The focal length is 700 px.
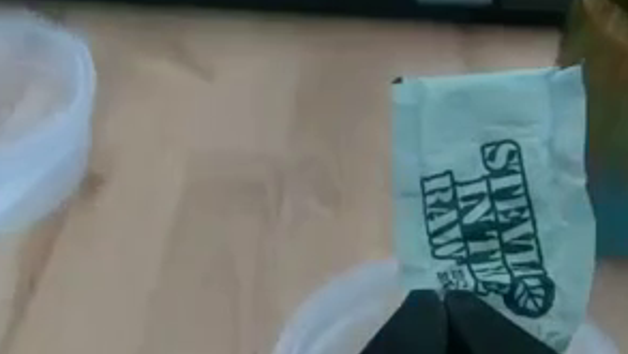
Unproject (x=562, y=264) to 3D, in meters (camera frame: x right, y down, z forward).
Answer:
(0.044, 0.016, 0.119)

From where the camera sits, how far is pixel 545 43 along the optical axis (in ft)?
1.371

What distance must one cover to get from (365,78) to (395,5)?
0.210ft

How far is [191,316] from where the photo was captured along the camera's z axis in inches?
10.80

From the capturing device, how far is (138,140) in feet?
1.146

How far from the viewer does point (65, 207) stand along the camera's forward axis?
31.6cm

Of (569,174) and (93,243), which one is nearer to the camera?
(569,174)

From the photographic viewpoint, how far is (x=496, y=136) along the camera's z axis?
0.125 meters

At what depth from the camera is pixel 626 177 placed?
246mm

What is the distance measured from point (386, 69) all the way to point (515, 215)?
0.927 ft

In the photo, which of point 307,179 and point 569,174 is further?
point 307,179

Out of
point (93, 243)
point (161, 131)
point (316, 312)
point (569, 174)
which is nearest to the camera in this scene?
point (569, 174)

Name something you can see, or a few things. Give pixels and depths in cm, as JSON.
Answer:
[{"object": "cup", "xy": [326, 348], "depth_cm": 21.3}, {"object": "sachet", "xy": [489, 217], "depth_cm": 12.2}]

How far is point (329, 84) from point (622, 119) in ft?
0.598

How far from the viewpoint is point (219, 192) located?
0.324 metres

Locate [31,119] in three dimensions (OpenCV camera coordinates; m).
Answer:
(-0.130, -0.027, 0.332)

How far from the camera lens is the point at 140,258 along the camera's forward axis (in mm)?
296
